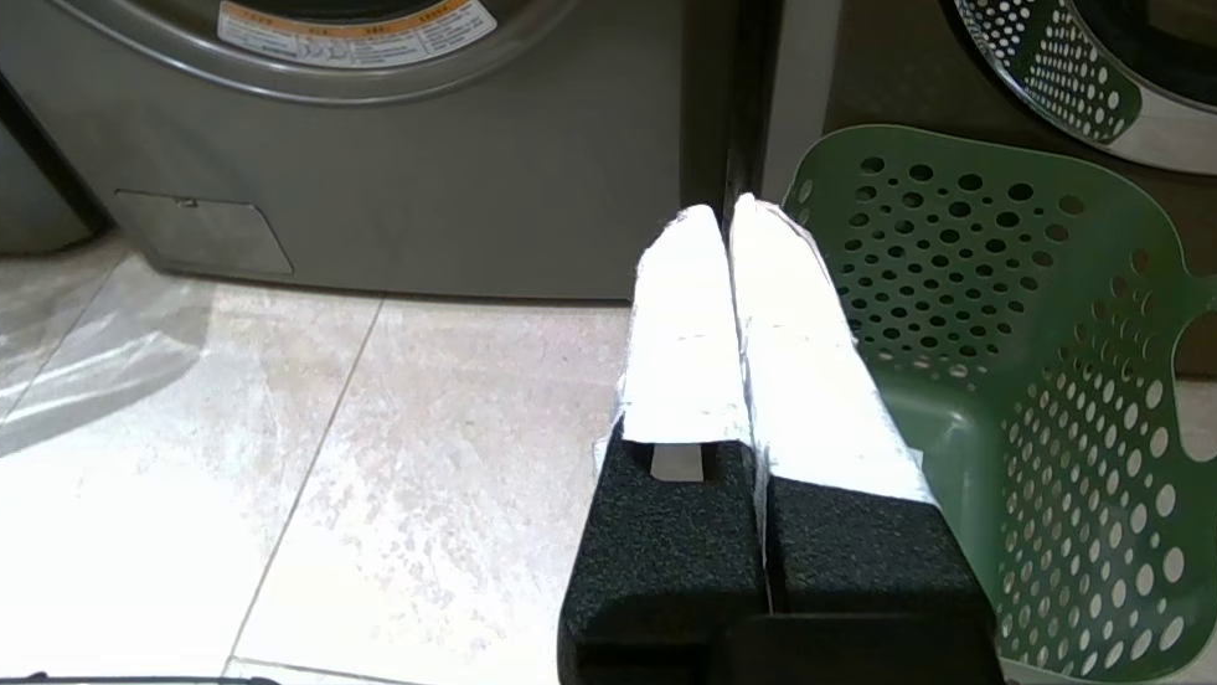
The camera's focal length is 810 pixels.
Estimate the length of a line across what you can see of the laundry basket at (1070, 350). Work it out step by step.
True size: about 35.8 cm
Endpoints: (970, 141), (1208, 636)
Apparent size = sqrt((1208 - 970)^2 + (636 - 141)^2) = 549 px
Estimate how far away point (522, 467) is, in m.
0.776
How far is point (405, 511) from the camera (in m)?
0.747
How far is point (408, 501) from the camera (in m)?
0.754
